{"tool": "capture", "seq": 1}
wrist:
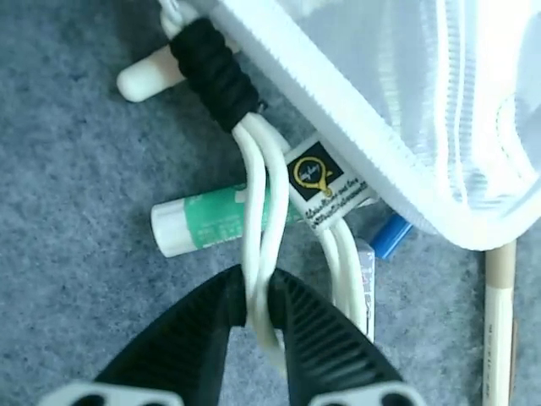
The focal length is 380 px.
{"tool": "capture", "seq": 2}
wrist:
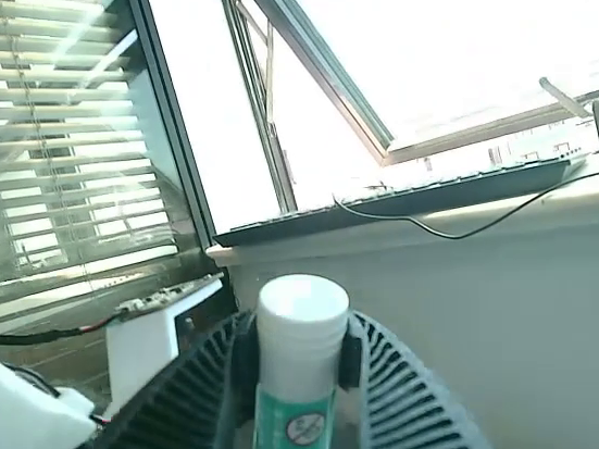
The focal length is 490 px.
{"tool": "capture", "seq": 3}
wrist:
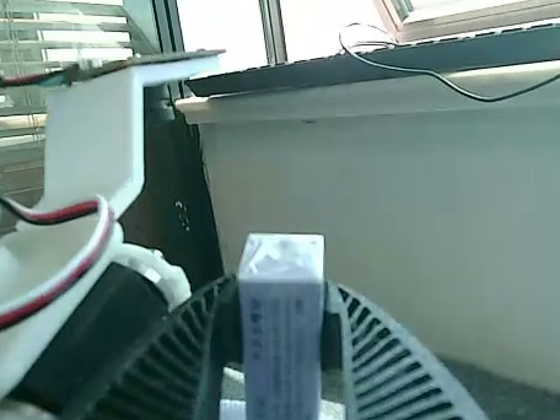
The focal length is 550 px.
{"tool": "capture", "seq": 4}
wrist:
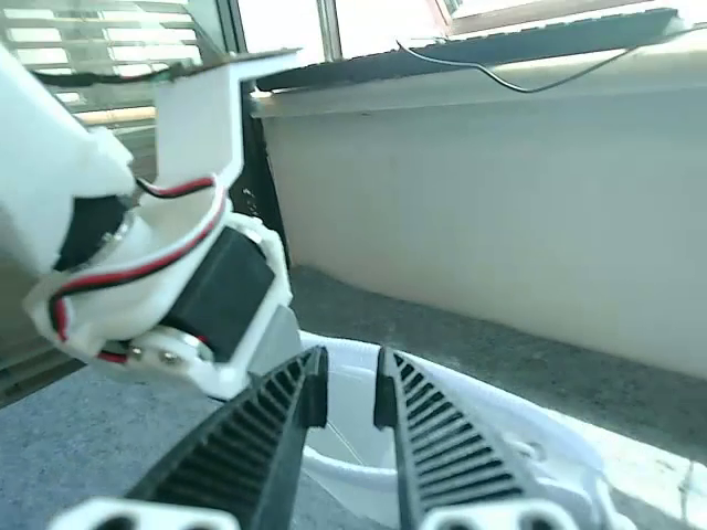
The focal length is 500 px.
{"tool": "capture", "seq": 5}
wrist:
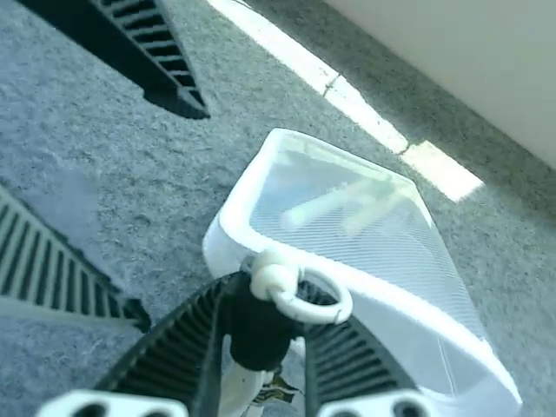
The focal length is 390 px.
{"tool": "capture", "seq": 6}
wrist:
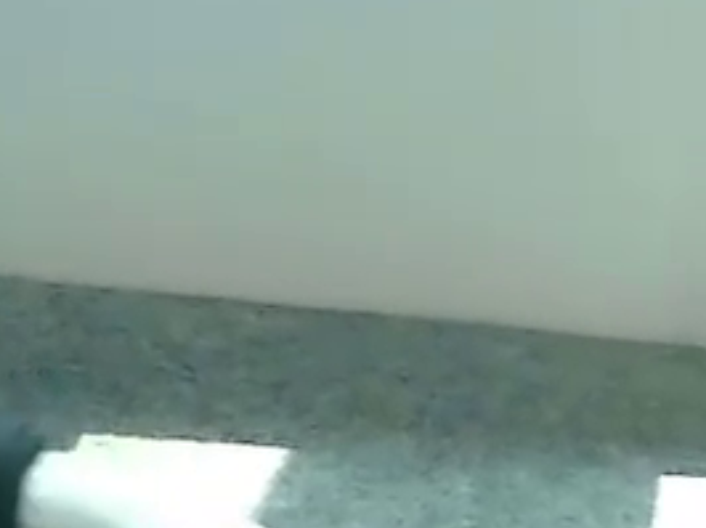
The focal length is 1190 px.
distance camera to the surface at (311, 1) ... 0.457 m
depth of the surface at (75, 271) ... 0.505 m
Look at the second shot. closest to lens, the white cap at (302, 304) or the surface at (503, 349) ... The white cap at (302, 304)
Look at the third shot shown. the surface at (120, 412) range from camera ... 0.087 m
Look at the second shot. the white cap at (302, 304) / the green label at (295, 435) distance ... 0.036 m
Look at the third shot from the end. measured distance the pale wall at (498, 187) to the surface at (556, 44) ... 0.141 m
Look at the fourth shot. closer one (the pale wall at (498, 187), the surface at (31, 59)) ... The pale wall at (498, 187)
